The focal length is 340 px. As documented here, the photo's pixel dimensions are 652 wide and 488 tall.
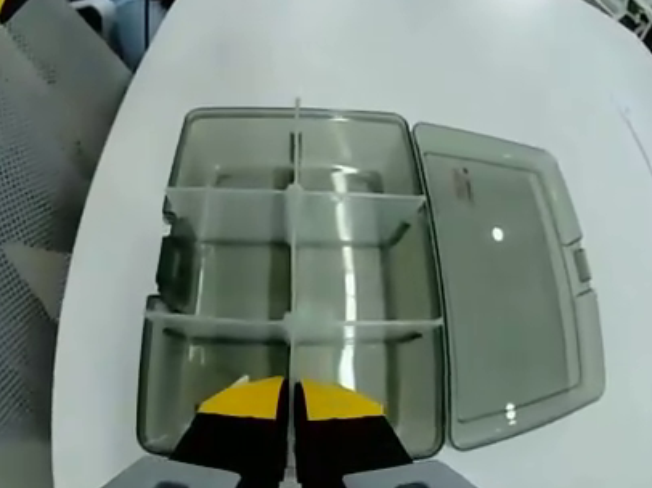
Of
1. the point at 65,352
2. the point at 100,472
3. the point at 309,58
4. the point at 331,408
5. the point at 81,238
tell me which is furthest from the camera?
the point at 309,58

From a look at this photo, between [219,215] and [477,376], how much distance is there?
0.142 metres

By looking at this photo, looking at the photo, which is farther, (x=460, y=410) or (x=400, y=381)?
(x=400, y=381)

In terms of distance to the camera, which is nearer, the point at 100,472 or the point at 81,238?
the point at 100,472

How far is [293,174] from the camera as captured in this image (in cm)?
19.5

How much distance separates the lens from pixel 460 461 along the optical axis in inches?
5.67

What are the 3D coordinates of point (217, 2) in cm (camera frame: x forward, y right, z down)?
(28.1, -10.9, -25.7)

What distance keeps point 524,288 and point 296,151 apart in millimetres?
146

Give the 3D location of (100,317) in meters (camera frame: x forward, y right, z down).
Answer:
(0.153, -0.122, 0.042)

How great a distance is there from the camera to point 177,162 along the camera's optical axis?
0.143 meters

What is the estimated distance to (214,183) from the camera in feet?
0.619

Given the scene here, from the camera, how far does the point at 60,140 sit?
180 mm

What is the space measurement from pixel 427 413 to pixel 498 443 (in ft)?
0.252

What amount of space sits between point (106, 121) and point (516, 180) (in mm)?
298

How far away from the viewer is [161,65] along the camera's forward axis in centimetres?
23.4

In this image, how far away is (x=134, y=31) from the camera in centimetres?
67.2

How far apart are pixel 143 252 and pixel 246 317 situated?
0.230 feet

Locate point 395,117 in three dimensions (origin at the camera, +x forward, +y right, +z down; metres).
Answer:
(0.165, 0.037, -0.064)

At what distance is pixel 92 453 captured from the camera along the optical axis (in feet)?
0.403

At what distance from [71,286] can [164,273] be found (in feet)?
0.289

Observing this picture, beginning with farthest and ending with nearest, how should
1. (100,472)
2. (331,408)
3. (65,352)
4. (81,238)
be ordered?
(81,238) > (65,352) > (100,472) > (331,408)

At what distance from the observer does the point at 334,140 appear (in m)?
0.176
